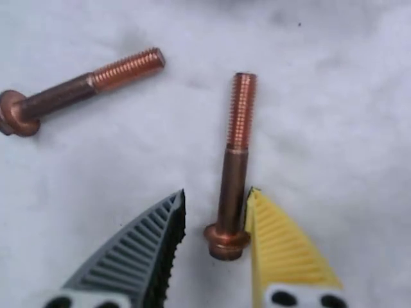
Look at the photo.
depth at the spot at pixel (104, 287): 0.079 meters.
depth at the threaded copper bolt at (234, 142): 0.112 meters.
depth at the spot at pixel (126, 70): 0.110 meters.
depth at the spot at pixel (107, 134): 0.127 meters.
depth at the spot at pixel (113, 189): 0.134 meters.
